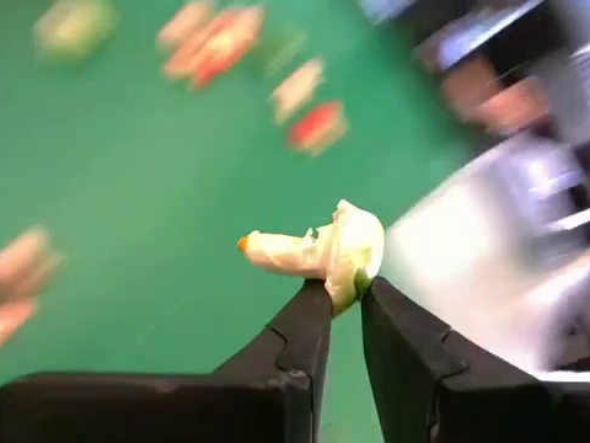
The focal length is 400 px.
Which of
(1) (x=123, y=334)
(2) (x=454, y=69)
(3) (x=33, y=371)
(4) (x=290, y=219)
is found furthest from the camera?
(2) (x=454, y=69)

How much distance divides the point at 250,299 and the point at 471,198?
356 millimetres

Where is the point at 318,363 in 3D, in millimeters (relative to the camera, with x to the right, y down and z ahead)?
(4, 24, 67)

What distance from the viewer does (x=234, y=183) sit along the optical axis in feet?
0.993

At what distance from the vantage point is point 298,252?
0.337 feet

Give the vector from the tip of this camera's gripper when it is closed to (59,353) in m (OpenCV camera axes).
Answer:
(-0.134, 0.049, 0.098)

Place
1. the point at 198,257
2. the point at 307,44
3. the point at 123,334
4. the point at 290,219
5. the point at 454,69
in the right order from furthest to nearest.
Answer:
the point at 454,69, the point at 307,44, the point at 290,219, the point at 198,257, the point at 123,334

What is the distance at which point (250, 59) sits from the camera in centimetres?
35.1

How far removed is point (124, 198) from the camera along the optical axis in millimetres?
250

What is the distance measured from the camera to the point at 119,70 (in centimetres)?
27.4

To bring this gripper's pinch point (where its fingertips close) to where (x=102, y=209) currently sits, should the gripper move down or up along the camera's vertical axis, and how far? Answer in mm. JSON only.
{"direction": "up", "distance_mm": 27}

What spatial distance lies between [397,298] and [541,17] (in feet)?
2.590

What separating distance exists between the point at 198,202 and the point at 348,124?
0.196 m

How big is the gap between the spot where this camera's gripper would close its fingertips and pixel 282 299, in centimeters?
19.5

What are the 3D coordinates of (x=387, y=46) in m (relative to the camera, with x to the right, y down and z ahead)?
(0.117, -0.222, 0.503)

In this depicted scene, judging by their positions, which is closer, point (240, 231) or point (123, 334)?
point (123, 334)

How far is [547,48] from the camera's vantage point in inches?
27.30

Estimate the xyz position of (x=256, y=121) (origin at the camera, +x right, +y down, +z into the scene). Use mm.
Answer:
(-33, -84, 334)

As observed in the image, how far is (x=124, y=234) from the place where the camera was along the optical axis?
244 mm

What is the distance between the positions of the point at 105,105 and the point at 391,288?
0.242m

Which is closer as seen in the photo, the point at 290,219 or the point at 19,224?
the point at 19,224

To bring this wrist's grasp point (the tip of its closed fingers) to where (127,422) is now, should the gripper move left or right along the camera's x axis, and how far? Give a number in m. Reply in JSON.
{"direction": "left", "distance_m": 0.025}

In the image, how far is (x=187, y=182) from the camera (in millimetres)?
280

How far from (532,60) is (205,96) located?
2.178 ft

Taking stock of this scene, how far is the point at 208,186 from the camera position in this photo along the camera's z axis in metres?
0.289

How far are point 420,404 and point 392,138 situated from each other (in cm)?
41.4

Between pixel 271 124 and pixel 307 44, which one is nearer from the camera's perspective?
pixel 271 124
